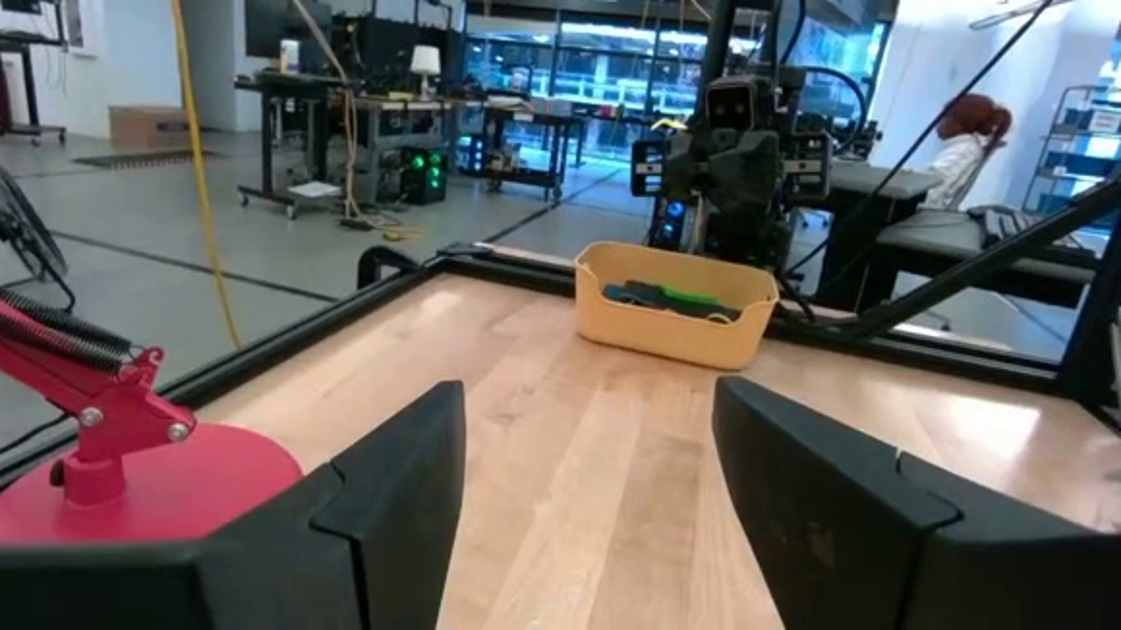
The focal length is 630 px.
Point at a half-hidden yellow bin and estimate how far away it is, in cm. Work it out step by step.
Location: (698, 341)
Endpoints: (576, 287), (766, 323)
Size in pixels = sqrt((766 - 576)^2 + (323 - 287)^2) = 193 px
True size: about 18.5 cm
Depth = focal length * true size / size in pixels = 630 * 18.5 / 193 = 60.4 cm
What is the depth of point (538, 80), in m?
5.103
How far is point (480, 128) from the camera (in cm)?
528.1
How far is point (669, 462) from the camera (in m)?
0.447
